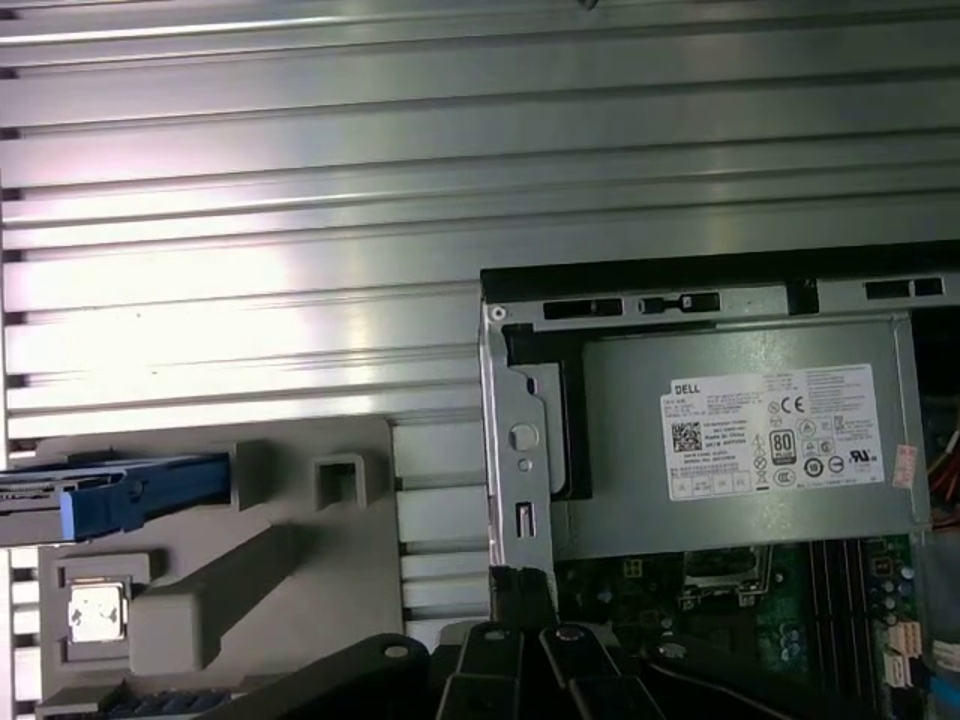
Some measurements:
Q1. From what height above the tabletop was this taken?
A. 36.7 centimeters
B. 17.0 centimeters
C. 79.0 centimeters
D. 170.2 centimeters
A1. A.

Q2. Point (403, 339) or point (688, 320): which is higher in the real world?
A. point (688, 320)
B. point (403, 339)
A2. A.

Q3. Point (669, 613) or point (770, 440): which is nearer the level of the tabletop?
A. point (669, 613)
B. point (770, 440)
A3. A.

